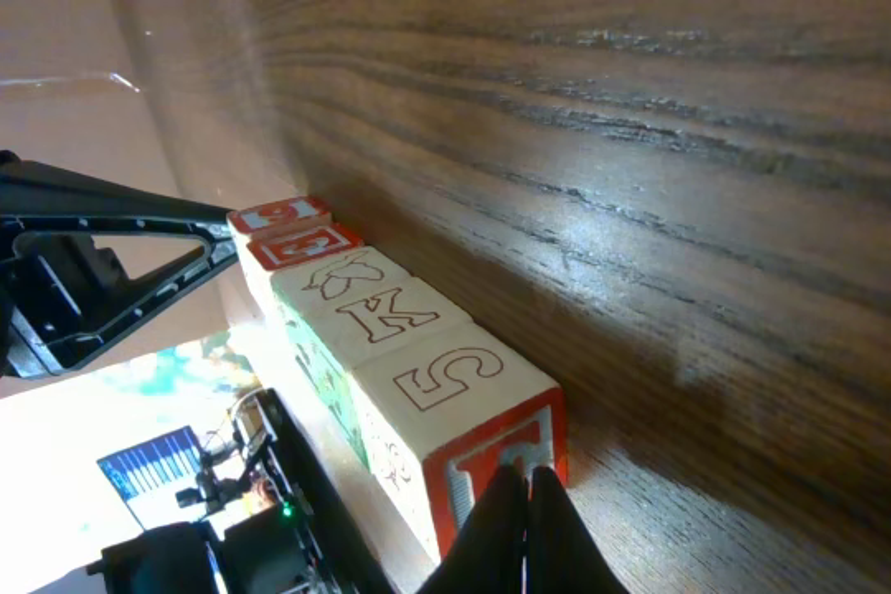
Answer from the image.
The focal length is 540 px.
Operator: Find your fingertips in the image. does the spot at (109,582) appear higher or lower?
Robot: Lower
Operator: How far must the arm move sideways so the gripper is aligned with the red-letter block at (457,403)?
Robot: Left by 1.1 centimeters
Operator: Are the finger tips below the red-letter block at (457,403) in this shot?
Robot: Yes
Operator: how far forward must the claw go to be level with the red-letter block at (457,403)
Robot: About 0.5 centimeters
